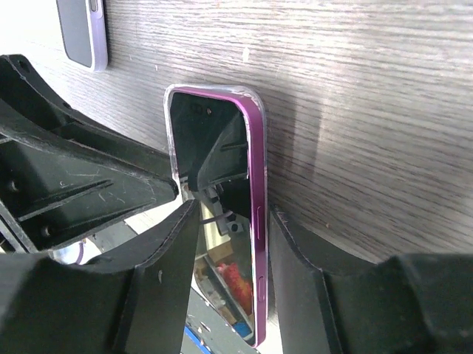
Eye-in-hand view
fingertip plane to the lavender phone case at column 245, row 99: 23 mm
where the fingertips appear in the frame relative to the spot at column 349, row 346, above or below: above
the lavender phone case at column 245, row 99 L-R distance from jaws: right 6 mm
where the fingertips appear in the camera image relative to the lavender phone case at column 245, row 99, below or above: below
